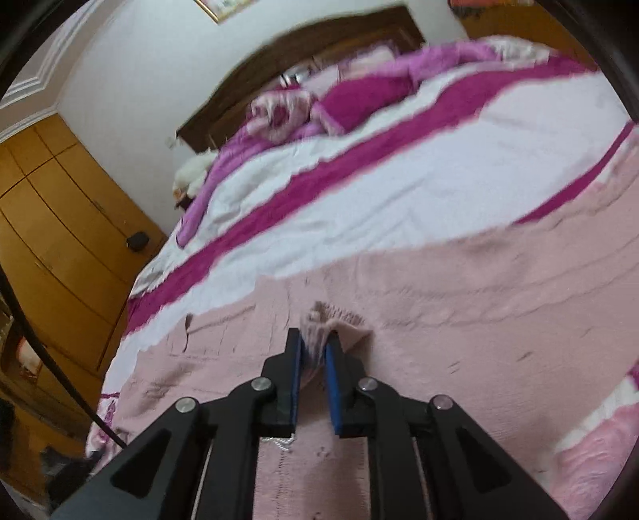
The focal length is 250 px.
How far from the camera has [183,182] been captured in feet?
5.421

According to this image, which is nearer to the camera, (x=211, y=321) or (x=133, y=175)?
(x=211, y=321)

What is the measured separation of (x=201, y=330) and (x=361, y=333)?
23.5 centimetres

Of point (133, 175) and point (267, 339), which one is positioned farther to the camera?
point (133, 175)

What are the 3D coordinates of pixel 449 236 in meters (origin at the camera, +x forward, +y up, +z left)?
(0.172, 0.030, -0.113)

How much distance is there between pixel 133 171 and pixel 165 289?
2051mm

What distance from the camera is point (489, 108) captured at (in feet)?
0.696

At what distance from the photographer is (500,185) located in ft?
0.525

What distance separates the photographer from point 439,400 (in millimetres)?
63

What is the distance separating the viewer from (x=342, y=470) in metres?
0.105

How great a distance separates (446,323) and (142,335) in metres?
0.596

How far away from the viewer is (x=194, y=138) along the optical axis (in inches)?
63.22

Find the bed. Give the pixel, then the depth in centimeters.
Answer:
[399, 192], 24.1 centimeters

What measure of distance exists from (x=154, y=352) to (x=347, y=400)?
1.256 feet

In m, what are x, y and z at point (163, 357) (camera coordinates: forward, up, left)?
(0.301, -0.125, 0.214)

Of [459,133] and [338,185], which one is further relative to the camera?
[338,185]

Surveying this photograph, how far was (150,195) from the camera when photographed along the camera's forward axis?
1961mm

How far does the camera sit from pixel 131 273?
5.670 feet
